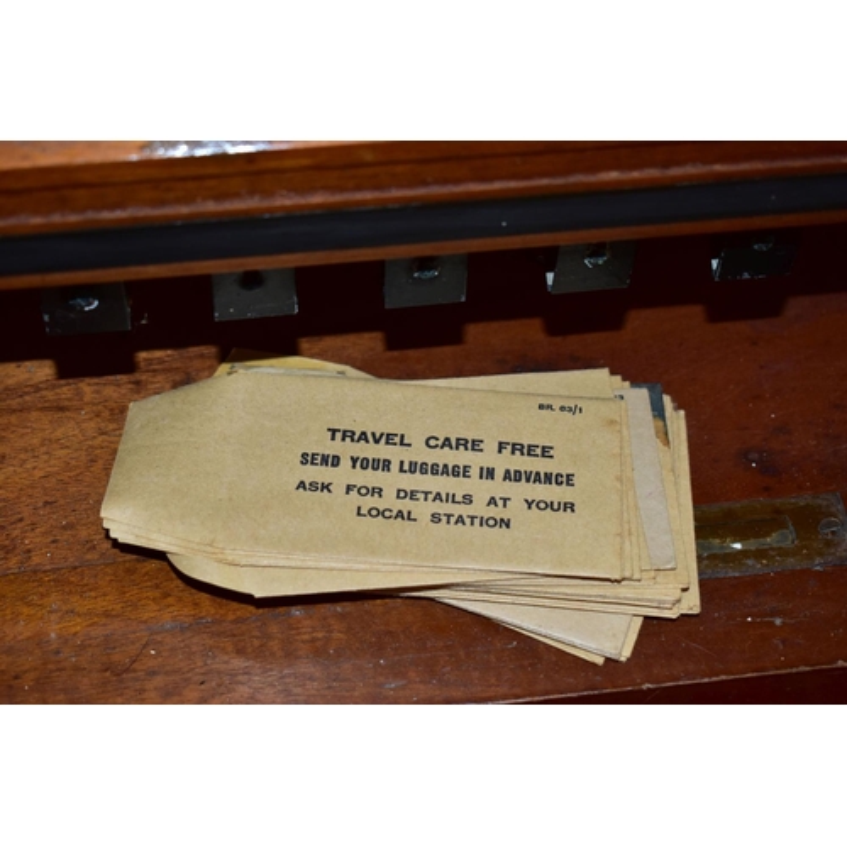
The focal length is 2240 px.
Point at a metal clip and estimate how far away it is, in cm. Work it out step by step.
Position in the image: (254, 293)
Endpoints: (214, 297), (295, 290)
Apparent size = √((295 − 214)² + (297 − 290)²) = 81 px
Actual size ≈ 1.8 cm
Depth = focal length × actual size / apparent size = 2240 × 1.8 / 81 = 49.8 cm
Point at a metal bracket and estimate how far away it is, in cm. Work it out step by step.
Position in the image: (85, 309)
Endpoints: (41, 310), (129, 309)
Apparent size = √((129 − 41)² + (310 − 309)²) = 88 px
Actual size ≈ 1.9 cm
Depth = focal length × actual size / apparent size = 2240 × 1.9 / 88 = 48.4 cm
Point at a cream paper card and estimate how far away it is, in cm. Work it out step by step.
Position in the image: (373, 475)
Endpoints: (119, 459), (617, 490)
Apparent size = √((617 − 119)² + (490 − 459)²) = 499 px
Actual size ≈ 11.0 cm
Depth = focal length × actual size / apparent size = 2240 × 11.0 / 499 = 49.4 cm
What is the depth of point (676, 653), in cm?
48.9
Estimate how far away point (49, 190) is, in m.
0.428
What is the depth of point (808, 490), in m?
0.511
